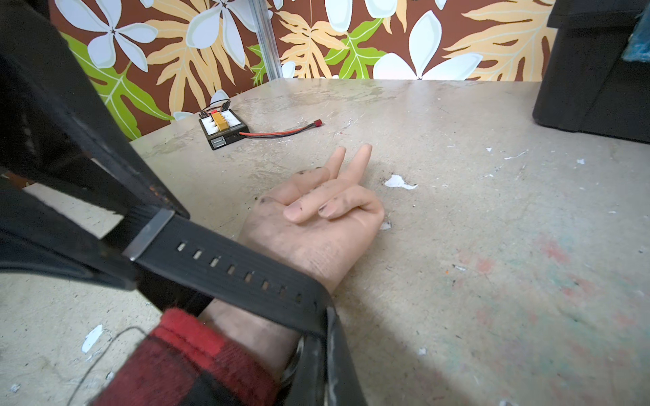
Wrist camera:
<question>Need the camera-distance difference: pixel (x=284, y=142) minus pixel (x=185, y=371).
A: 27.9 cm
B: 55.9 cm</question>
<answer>A</answer>
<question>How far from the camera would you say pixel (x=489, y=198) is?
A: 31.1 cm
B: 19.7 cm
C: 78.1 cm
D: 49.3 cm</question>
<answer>B</answer>
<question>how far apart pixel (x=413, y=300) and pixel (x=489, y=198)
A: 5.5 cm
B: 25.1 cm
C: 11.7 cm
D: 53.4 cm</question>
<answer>C</answer>
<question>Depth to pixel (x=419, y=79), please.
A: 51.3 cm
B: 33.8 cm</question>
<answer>A</answer>
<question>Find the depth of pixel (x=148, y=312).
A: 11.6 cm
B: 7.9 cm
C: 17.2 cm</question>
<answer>C</answer>
